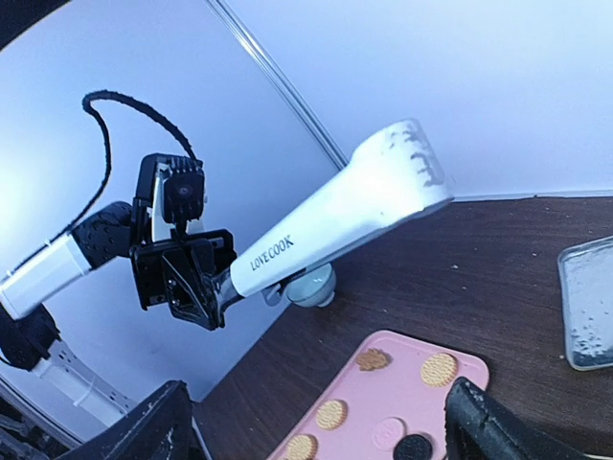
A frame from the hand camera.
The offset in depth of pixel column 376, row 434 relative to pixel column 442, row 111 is -200 millimeters.
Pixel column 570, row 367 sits 256 millimeters from the camera.
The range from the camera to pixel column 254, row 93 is 765 millimeters.
